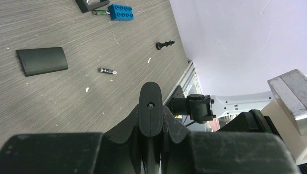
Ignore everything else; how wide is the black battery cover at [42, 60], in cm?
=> Around 3.9 cm
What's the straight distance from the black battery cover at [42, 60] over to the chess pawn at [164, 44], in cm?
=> Around 35.8 cm
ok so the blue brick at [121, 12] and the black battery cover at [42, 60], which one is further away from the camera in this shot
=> The blue brick
